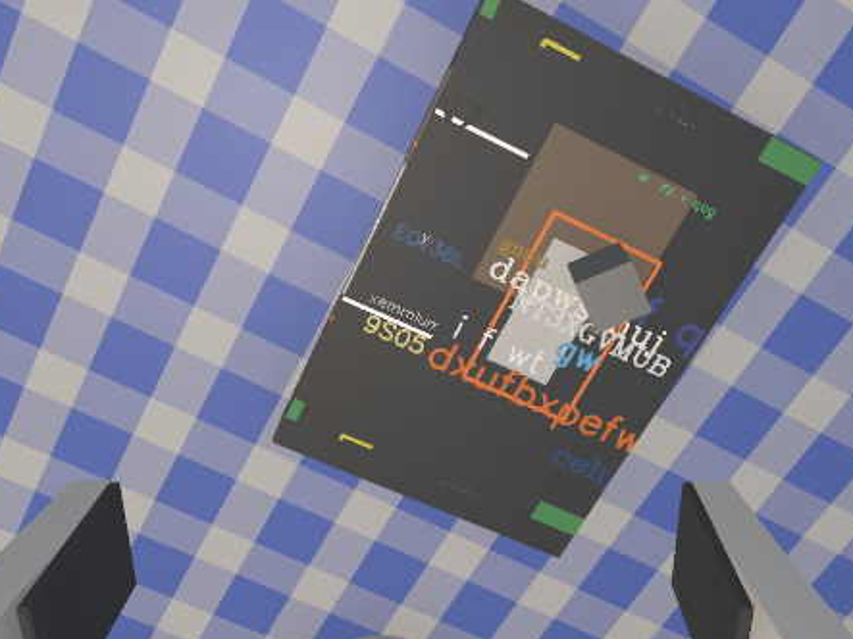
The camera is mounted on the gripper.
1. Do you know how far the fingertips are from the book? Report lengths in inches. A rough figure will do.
7in.
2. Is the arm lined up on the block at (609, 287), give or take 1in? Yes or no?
No.
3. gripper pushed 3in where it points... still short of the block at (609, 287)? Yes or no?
Yes.
